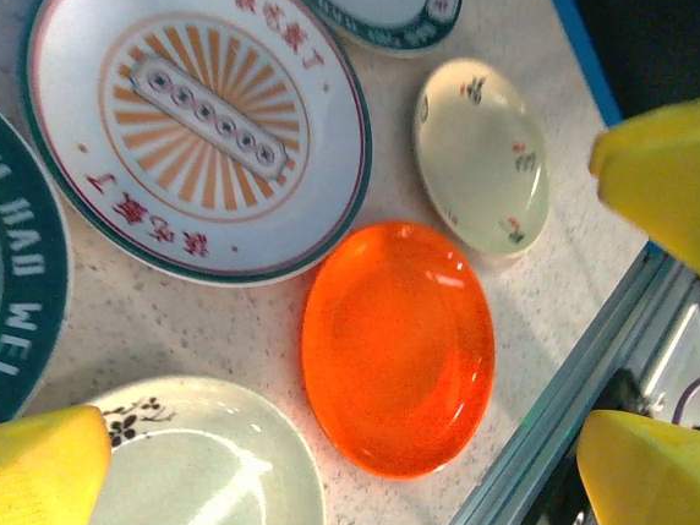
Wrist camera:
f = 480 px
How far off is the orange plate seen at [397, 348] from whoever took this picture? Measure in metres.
0.297 meters

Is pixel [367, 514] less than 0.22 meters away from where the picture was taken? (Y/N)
N

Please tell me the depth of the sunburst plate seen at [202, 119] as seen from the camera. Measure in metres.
0.241 meters

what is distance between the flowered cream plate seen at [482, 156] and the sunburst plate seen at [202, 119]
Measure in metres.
0.225 meters

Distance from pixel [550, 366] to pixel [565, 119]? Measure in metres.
0.238 meters

